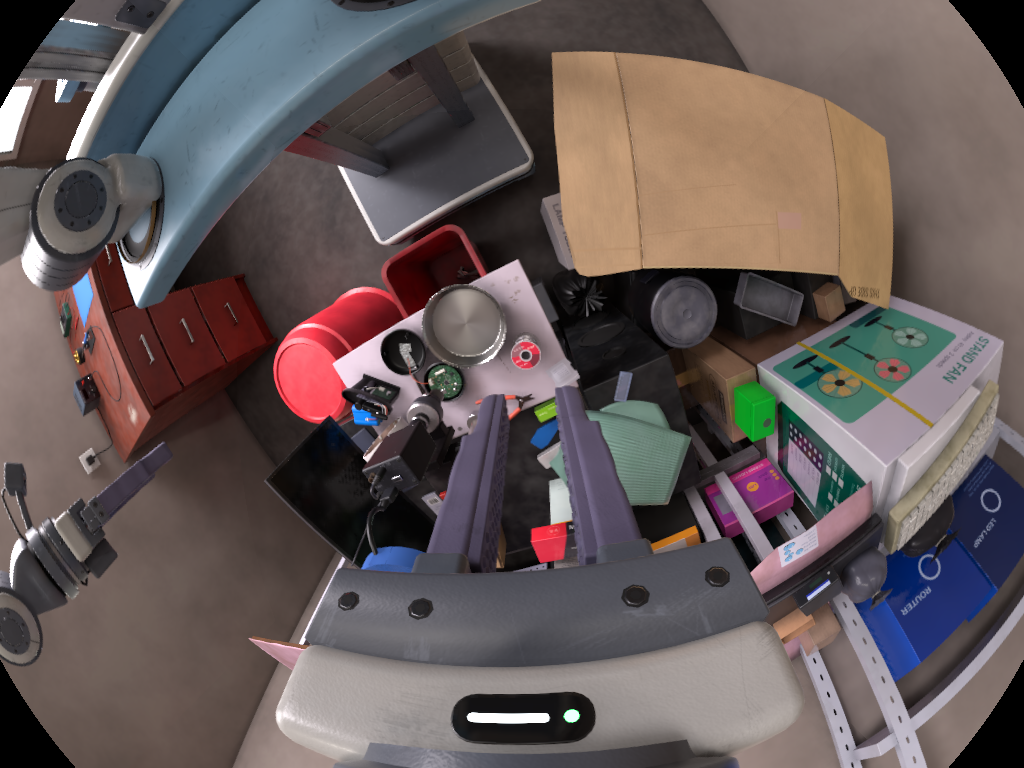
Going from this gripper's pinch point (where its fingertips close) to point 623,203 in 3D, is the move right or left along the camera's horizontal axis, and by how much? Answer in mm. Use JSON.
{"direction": "right", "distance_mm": 171}

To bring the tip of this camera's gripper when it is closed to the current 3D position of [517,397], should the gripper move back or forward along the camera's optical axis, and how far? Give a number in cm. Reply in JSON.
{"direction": "forward", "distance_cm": 51.4}

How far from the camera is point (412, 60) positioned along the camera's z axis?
42.4cm

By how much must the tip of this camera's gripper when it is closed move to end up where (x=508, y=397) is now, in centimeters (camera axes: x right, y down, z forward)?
(-1.6, 1.6, 51.1)

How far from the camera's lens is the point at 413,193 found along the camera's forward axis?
92.8 cm

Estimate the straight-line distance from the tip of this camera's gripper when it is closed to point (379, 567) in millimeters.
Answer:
247

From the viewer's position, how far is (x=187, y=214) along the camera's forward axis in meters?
0.20

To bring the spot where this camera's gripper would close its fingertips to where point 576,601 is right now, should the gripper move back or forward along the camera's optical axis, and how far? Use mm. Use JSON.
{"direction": "back", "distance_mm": 118}

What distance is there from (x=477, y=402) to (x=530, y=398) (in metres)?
0.10

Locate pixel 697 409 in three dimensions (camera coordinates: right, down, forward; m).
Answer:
(0.707, 0.097, 1.207)

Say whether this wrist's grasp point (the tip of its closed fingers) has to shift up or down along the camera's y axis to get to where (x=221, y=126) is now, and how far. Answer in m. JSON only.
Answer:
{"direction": "up", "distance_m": 0.235}

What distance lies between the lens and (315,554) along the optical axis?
167.4 centimetres

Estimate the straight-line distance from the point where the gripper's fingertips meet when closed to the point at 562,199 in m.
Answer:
0.46

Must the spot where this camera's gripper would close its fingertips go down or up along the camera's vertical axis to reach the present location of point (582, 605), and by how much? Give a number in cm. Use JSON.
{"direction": "down", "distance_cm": 2.6}

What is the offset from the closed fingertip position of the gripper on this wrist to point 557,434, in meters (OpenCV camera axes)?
(0.087, 0.096, 0.565)

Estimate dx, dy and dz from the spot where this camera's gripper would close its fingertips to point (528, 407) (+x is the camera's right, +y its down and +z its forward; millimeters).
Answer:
(23, 36, 526)

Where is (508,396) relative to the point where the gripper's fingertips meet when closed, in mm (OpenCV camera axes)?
(-16, 14, 511)
